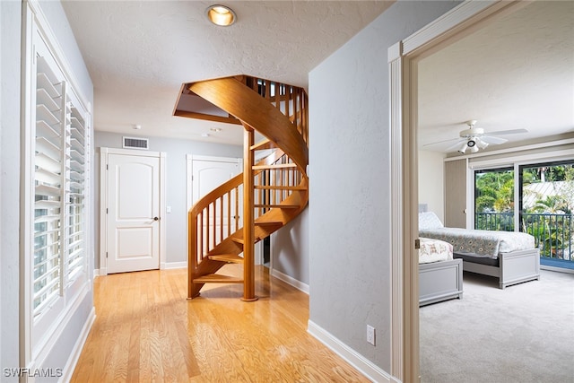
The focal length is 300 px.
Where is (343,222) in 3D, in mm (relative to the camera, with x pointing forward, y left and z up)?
(2266, -433, -239)

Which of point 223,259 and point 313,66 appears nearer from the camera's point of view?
point 313,66

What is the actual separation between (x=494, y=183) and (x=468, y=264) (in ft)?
8.95

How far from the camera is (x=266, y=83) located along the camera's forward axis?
3.34m

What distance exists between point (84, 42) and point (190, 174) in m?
3.47

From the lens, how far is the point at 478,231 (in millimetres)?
4781

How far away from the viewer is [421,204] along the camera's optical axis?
21.8 feet

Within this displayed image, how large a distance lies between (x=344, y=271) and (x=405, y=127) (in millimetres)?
1131

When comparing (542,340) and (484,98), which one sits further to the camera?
(484,98)

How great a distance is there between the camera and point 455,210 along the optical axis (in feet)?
22.5

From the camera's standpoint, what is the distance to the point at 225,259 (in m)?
3.71

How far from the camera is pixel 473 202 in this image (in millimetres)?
6621

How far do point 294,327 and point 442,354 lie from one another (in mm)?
1234

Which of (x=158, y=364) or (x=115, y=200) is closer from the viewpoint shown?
(x=158, y=364)

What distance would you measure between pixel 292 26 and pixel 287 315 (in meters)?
2.65

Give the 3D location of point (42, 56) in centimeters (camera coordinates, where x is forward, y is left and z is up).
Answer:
(142, 117, 64)

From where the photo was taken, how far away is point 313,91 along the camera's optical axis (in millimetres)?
2705

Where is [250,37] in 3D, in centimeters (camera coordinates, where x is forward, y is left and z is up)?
(216, 26, 112)

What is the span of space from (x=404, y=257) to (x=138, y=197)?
4770mm

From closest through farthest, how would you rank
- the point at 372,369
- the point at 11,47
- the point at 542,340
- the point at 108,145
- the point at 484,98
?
the point at 11,47
the point at 372,369
the point at 542,340
the point at 484,98
the point at 108,145

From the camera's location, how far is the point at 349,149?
222cm

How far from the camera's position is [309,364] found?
7.04 ft

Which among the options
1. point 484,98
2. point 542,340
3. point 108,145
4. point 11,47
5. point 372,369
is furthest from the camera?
point 108,145
